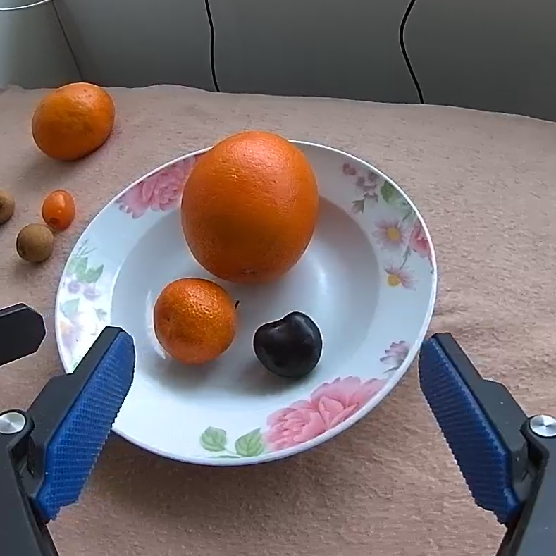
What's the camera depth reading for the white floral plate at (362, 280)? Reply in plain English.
Roughly 19.8 cm from the viewpoint.
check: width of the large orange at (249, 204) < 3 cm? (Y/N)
N
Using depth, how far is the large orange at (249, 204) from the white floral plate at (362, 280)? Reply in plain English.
Around 6.5 cm, point to point.
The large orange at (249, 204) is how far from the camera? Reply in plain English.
Somewhere near 17.8 cm.
